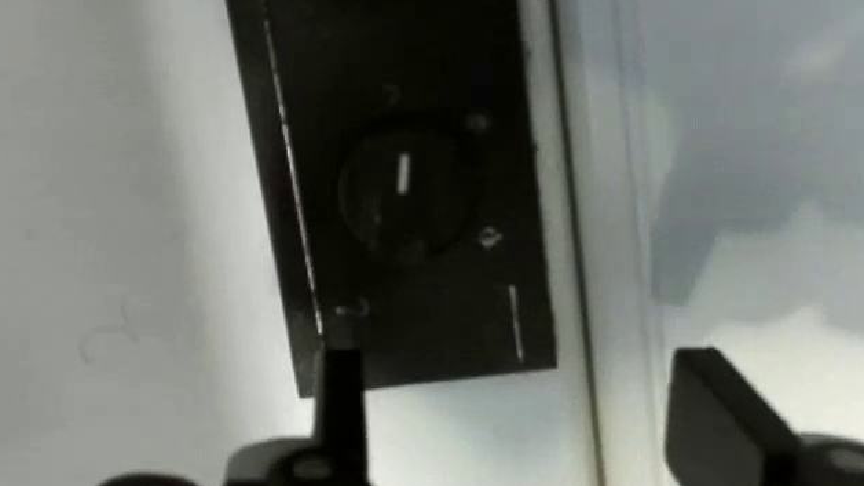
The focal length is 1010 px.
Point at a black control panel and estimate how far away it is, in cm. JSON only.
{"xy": [421, 39], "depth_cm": 17.4}
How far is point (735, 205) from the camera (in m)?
0.184
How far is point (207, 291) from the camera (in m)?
0.186
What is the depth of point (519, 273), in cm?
18.5
